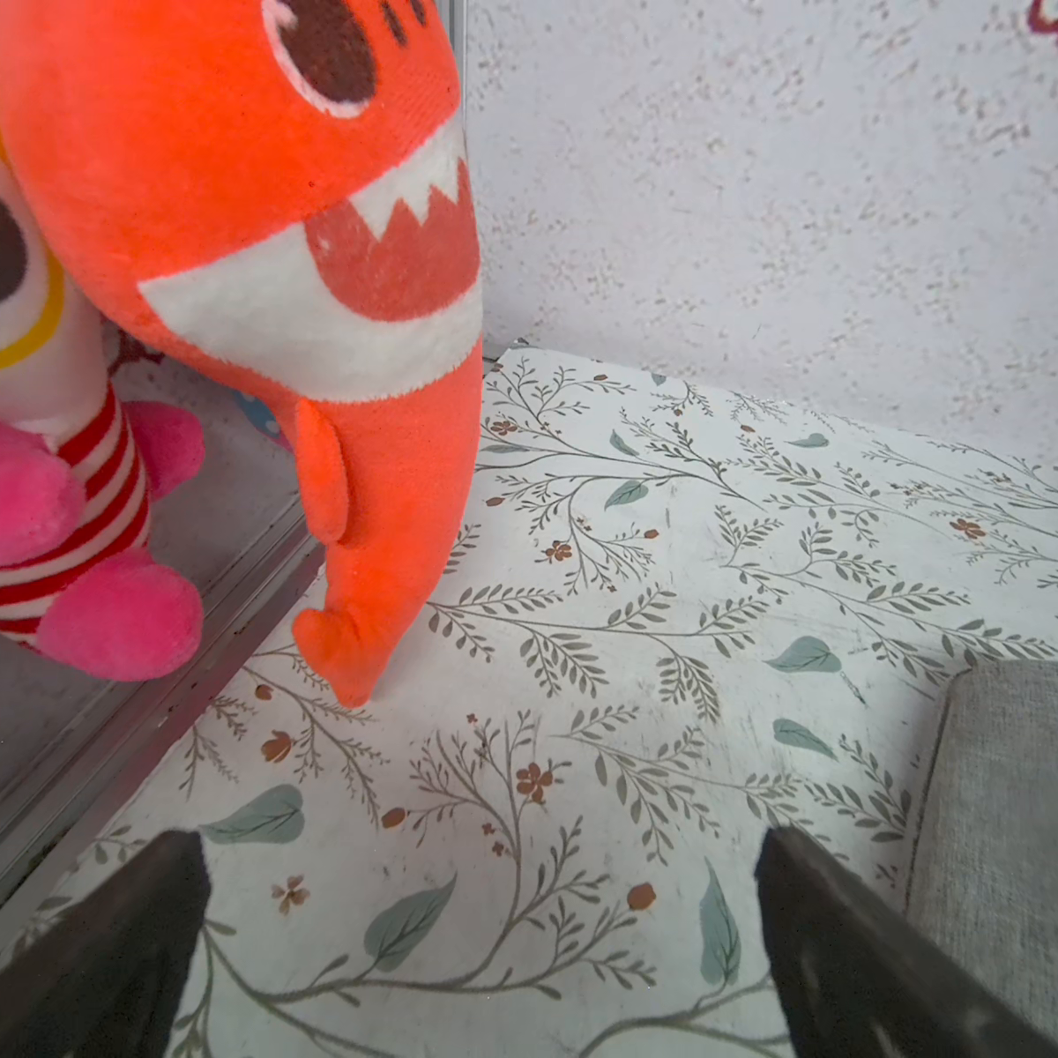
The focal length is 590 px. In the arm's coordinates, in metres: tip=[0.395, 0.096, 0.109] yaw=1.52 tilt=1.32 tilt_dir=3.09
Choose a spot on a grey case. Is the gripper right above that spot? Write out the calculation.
Grey case: at (1055, 826)
Spot straight below the gripper: (497, 1024)
Error right in the image ≈ 0.162 m
Error up in the image ≈ 0.035 m
Image right, in the arm's axes = (cos(yaw), sin(yaw)) = (cos(1.52), sin(1.52)) = (0.051, 0.999)
Image up, in the arm's axes = (-sin(yaw), cos(yaw)) = (-0.999, 0.051)
Move = error right * image right + error up * image up = 0.162 * (0.051, 0.999) + 0.035 * (-0.999, 0.051) = (-0.027, 0.164) m
New position = tip + move = (0.395, 0.096) + (-0.027, 0.164) = (0.368, 0.260) m
Distance to move = sqrt((-0.027)^2 + 0.164^2) = 0.166 m
Lined up (within 0.02 m)? 0.166 >= 0.02, so no
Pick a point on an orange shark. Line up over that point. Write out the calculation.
Orange shark: at (260, 228)
Spot straight below the gripper: (497, 1024)
Error right in the image ≈ -0.047 m
Error up in the image ≈ 0.088 m
Image right, in the arm's axes = (cos(yaw), sin(yaw)) = (cos(1.52), sin(1.52)) = (0.051, 0.999)
Image up, in the arm's axes = (-sin(yaw), cos(yaw)) = (-0.999, 0.051)
Move = error right * image right + error up * image up = -0.047 * (0.051, 0.999) + 0.088 * (-0.999, 0.051) = (-0.090, -0.042) m
New position = tip + move = (0.395, 0.096) + (-0.090, -0.042) = (0.305, 0.054) m
Distance to move = sqrt((-0.090)^2 + (-0.042)^2) = 0.099 m
Lined up before the move (within 0.02 m)? 0.099 >= 0.02, so no
